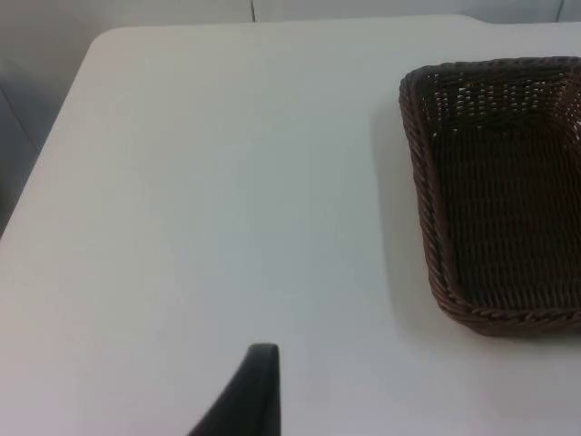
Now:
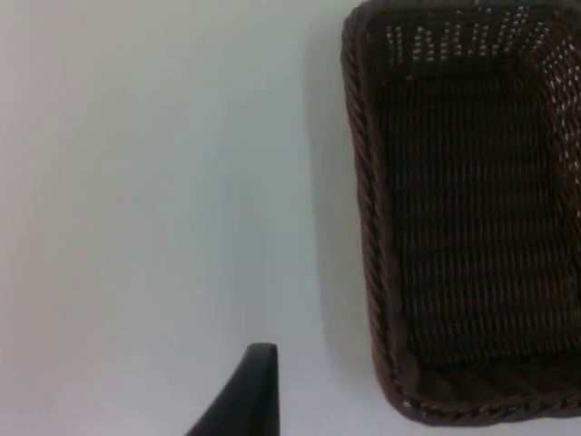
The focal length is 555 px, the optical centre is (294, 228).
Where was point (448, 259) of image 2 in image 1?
[497, 244]
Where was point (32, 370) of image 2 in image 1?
[146, 310]
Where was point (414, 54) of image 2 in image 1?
[458, 109]
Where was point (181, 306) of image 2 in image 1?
[268, 272]
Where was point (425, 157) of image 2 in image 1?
[472, 177]
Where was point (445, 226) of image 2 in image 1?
[492, 222]
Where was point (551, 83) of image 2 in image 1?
[574, 126]
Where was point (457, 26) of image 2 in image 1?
[491, 87]
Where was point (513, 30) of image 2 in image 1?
[536, 90]
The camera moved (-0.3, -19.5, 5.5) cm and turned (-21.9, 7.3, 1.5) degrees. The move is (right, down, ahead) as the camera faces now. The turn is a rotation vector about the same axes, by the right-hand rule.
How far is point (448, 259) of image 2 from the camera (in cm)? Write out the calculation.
Match in image 1: (497, 244)
Lens distortion: small
Without the rotation = (497, 244) rotated by (21.9, -7.3, -1.5) degrees = (427, 22)
Parallax in y = 22 - 259 = -237 px
Pixels from centre = 22 - 228 = -206 px
Depth = (focal length * move down - pixels from centre * move ahead) / parallax = (555 * (-19.5) - (-206) * 5.5) / (-237) = (-10822.5 - (-1133)) / (-237) = -9689.5 / (-237) = 40.9 cm
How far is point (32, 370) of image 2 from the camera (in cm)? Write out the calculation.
Match in image 1: (146, 310)
Lens distortion: small
Without the rotation = (146, 310) rotated by (21.9, -7.3, -1.5) degrees = (63, 99)
Parallax in y = 99 - 370 = -271 px
Pixels from centre = 99 - 228 = -129 px
Depth = (focal length * move down - pixels from centre * move ahead) / parallax = (555 * (-19.5) - (-129) * 5.5) / (-271) = (-10822.5 - (-709.5)) / (-271) = -10113 / (-271) = 37.3 cm
